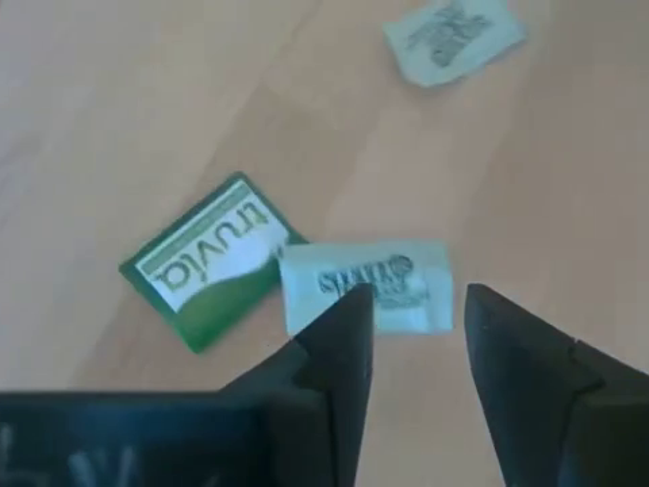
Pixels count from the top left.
In a straight line, how far is the small green-white packet @ (202, 271) from the fingertips?
Answer: 8.2 cm.
